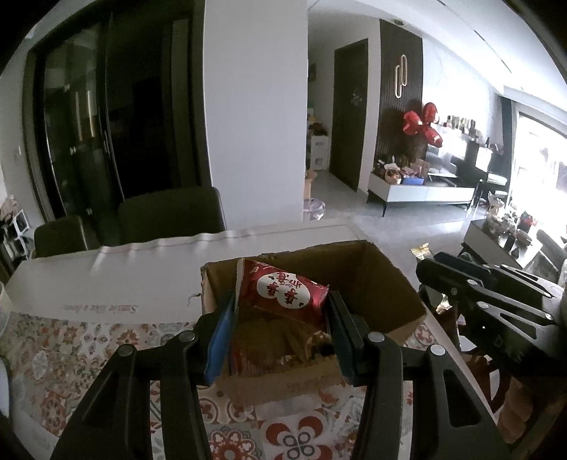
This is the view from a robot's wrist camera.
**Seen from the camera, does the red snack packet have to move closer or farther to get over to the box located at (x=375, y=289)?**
farther

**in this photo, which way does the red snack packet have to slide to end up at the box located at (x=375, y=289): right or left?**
right

